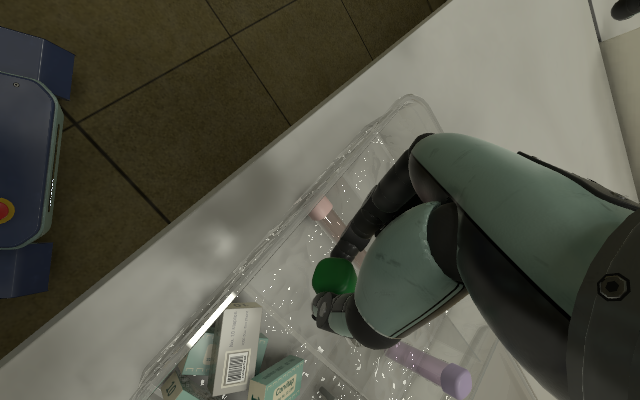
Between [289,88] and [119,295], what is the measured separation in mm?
1015

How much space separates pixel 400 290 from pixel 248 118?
1.011m

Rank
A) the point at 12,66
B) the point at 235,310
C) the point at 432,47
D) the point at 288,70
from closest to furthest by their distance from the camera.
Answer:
the point at 235,310 < the point at 432,47 < the point at 12,66 < the point at 288,70

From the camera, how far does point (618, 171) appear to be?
2.352 feet

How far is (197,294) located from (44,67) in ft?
2.390

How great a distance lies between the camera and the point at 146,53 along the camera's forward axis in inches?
34.30

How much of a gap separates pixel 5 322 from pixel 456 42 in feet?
3.394

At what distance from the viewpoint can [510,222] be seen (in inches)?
2.61

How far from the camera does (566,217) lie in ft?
0.198

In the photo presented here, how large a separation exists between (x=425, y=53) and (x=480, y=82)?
109 millimetres

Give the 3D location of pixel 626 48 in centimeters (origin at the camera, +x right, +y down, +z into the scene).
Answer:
(60.8, -30.1, 63.8)

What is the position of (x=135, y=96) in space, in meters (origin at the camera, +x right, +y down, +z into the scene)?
(-0.492, -0.276, 0.856)

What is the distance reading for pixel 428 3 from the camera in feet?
4.987

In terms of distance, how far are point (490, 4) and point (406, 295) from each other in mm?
492

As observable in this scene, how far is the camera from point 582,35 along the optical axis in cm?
60.7

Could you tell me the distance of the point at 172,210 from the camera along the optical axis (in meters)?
0.904

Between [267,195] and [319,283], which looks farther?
[267,195]

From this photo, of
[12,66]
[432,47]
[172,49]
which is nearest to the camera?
[432,47]

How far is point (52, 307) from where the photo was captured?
0.760m

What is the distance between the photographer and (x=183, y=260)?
21.9 cm

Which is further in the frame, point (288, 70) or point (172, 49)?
point (288, 70)

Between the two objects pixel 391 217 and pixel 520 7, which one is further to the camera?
pixel 520 7

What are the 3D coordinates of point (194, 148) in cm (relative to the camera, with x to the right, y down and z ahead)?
(-36.6, -15.0, 93.8)
